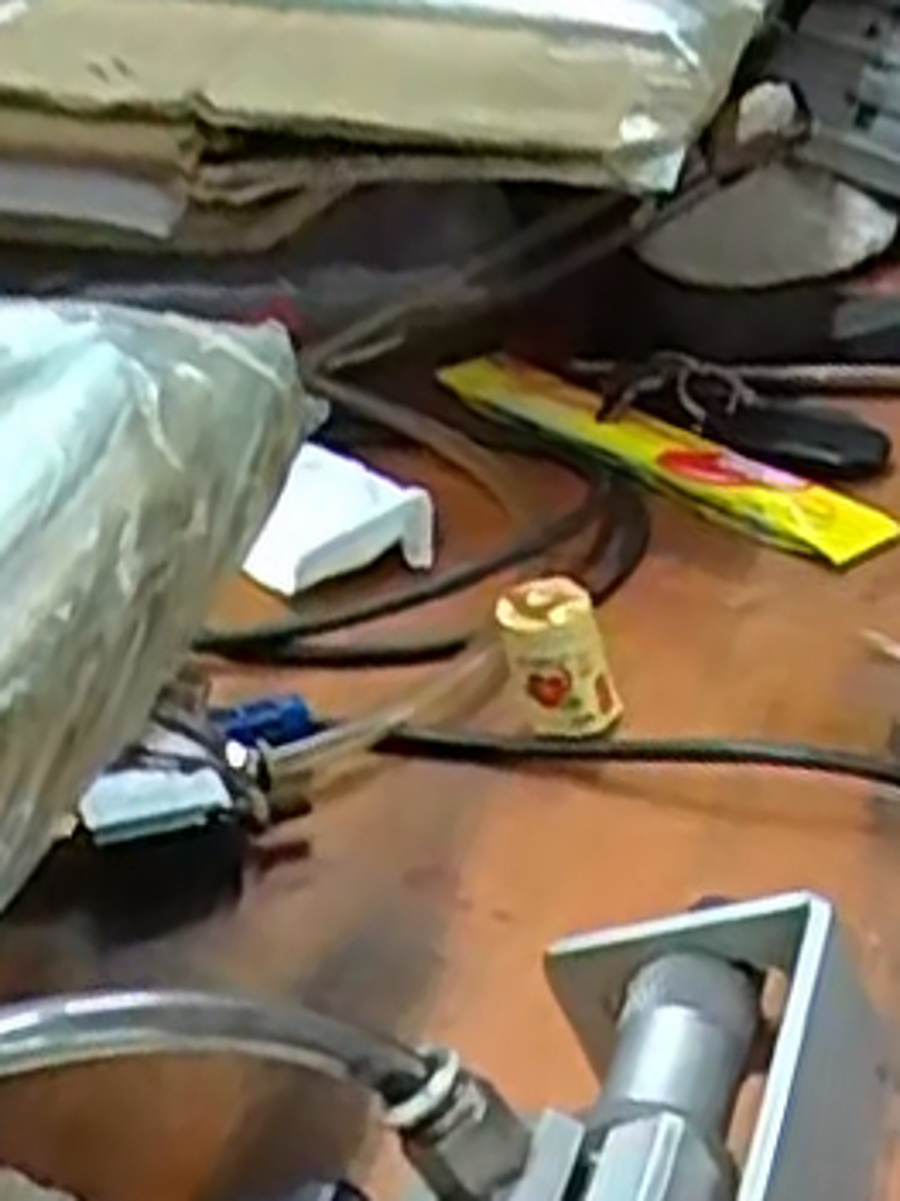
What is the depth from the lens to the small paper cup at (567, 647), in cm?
54.5
